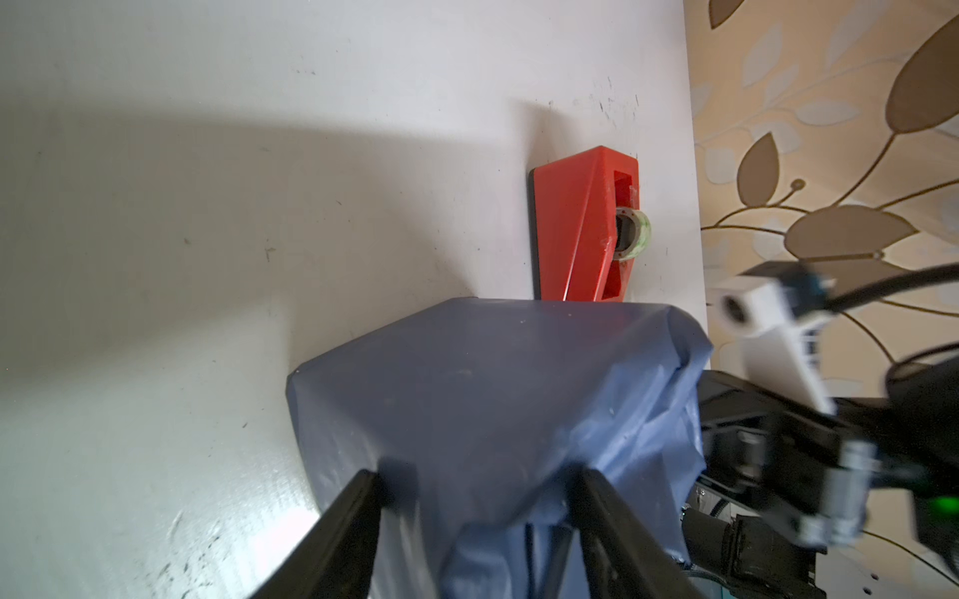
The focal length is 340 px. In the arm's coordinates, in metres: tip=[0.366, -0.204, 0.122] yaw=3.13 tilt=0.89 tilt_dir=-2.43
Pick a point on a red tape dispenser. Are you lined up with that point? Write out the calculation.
Red tape dispenser: at (576, 227)
Spot straight below the gripper: (477, 487)
Error right in the picture: about 0.151 m
Error up in the picture: about 0.110 m
Picture right, in the arm's axes = (cos(yaw), sin(yaw)) = (cos(3.13), sin(3.13)) = (-1.000, 0.012)
Picture up, in the arm's axes = (-sin(yaw), cos(yaw)) = (-0.012, -1.000)
Move = error right * picture right + error up * picture up = 0.151 * (-1.000, 0.012) + 0.110 * (-0.012, -1.000) = (-0.152, -0.108) m
Target = tip + move = (0.366, -0.204) + (-0.152, -0.108) = (0.214, -0.312) m
Distance to move = sqrt((-0.152)^2 + (-0.108)^2) = 0.186 m
Lined up (within 0.02 m)? 0.186 >= 0.02, so no
